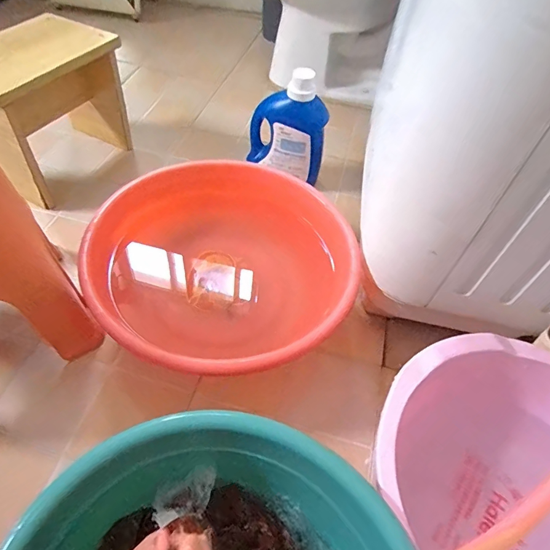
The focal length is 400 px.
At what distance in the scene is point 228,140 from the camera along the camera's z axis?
1.224 m

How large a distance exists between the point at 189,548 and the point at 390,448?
0.250 metres

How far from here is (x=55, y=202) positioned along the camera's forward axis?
980 mm

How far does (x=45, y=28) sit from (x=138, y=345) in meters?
0.775

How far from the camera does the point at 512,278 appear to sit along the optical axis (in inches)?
23.58

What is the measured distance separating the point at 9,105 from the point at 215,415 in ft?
2.247

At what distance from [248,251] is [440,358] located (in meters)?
0.427

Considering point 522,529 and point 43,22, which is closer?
point 522,529

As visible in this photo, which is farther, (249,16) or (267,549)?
(249,16)

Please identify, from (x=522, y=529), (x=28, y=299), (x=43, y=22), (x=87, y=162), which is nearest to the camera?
(x=522, y=529)

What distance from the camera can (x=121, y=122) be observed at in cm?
114.1

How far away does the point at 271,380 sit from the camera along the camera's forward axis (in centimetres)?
78.8

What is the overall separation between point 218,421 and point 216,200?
481 millimetres

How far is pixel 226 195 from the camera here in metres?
0.817

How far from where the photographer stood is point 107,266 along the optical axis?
659 mm

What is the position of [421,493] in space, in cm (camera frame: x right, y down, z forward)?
(20.0, 30.3, 56.5)

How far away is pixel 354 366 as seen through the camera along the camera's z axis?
77.1 centimetres

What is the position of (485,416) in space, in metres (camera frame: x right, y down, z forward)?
(0.306, 0.210, 0.614)

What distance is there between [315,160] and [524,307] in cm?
55.7

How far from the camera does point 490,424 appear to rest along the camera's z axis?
61.9cm

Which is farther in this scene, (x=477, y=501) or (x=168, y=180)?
(x=168, y=180)

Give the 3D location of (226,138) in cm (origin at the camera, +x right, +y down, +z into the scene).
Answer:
(-15.0, -41.2, 122.8)

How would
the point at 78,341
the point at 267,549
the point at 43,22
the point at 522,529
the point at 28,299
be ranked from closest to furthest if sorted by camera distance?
1. the point at 522,529
2. the point at 267,549
3. the point at 28,299
4. the point at 78,341
5. the point at 43,22
